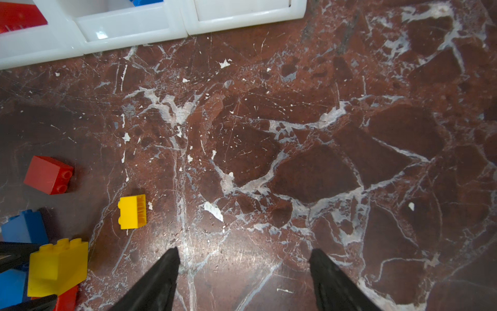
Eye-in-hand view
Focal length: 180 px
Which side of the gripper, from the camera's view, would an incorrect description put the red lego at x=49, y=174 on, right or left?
right
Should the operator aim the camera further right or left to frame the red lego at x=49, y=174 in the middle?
left
